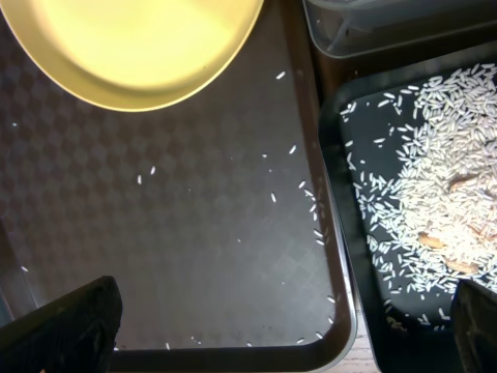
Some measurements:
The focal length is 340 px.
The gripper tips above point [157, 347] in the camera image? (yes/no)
Yes.
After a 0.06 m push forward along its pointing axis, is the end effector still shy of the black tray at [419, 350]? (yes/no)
Yes.
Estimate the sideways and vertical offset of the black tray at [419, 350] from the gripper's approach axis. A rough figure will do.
Right 0.09 m and down 0.13 m.
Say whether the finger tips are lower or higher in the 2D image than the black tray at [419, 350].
Higher.
